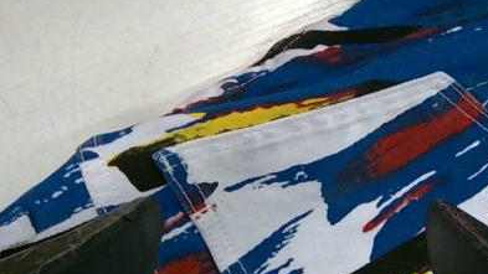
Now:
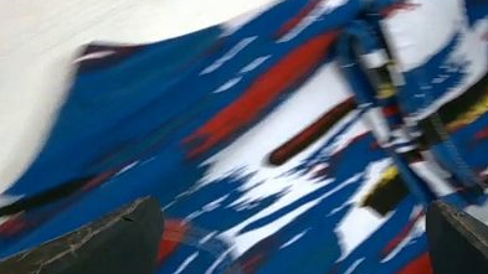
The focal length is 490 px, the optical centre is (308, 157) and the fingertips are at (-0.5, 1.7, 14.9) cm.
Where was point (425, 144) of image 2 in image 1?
out of view
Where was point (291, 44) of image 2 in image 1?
out of view
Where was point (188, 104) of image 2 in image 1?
out of view
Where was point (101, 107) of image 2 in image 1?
out of view
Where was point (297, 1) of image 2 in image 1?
out of view
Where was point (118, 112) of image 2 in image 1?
out of view
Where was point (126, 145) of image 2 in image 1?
[460, 5]
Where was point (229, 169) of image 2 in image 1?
out of view
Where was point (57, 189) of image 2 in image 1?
[380, 31]
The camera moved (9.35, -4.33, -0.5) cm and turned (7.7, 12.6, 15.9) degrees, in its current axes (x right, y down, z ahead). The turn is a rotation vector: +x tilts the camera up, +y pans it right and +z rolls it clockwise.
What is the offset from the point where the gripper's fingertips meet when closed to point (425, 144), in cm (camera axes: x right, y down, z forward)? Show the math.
In image 1: out of view, so can't triangulate
Depth by eye ~ 31.5 cm
Right of the camera = (x - centre x) * depth / focal length = (425 - 308) * 31.5 / 490 = 7.5 cm
Down from the camera = (y - centre y) * depth / focal length = (144 - 157) * 31.5 / 490 = -0.8 cm
From the fingertips = (right, down, depth) - fingertips = (7.5, -0.8, 31.5) - (-0.5, 1.7, 14.9) = (8.0, -2.5, 16.6) cm
Is that point where the fingertips would close? no
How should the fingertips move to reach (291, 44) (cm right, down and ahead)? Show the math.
In image 1: out of view, so can't triangulate
Depth by eye ~ 27.8 cm
Right of the camera = (x - centre x) * depth / focal length = (291 - 308) * 27.8 / 490 = -1.0 cm
Down from the camera = (y - centre y) * depth / focal length = (44 - 157) * 27.8 / 490 = -6.4 cm
From the fingertips = (right, down, depth) - fingertips = (-1.0, -6.4, 27.8) - (-0.5, 1.7, 14.9) = (-0.5, -8.1, 12.9) cm
Is that point where the fingertips would close? no
